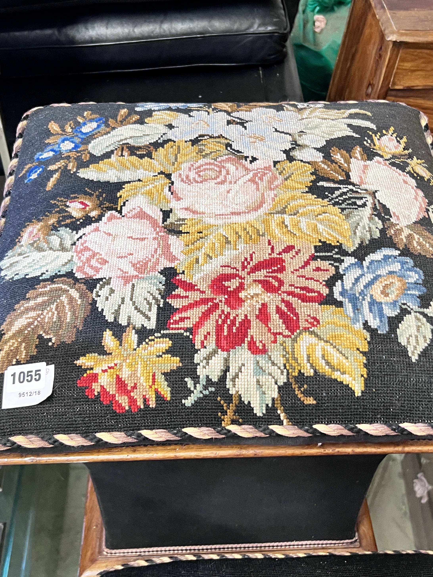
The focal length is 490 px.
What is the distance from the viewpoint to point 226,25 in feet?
3.42

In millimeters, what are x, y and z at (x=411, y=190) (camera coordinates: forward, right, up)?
(604, 239, 120)

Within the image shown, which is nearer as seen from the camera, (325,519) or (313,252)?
(313,252)

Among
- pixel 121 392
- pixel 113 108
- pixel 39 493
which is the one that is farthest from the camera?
pixel 39 493

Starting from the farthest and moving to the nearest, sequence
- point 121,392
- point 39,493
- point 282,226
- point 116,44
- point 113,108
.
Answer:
point 116,44
point 39,493
point 113,108
point 282,226
point 121,392

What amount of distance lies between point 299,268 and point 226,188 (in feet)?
0.47

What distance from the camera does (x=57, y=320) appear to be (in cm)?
50

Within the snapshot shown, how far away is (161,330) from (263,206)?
7.9 inches

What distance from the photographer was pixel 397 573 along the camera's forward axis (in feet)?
2.10

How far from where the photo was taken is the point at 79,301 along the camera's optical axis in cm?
51

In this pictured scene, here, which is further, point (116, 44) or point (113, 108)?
point (116, 44)

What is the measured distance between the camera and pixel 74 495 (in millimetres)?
888

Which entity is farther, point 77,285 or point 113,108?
point 113,108

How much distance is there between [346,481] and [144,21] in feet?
3.19

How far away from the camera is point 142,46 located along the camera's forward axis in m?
1.05

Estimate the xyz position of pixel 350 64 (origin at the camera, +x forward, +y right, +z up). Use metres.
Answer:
(1.10, 0.30, 0.50)

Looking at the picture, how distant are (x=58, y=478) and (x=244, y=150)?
0.67 metres

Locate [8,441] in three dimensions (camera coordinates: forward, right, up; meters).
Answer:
(0.47, -0.20, -0.15)

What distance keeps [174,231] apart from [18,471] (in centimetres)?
59

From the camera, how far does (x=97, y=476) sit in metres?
0.65

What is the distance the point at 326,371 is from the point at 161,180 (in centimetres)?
30

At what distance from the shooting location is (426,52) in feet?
2.77

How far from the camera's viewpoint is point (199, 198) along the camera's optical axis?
59 cm
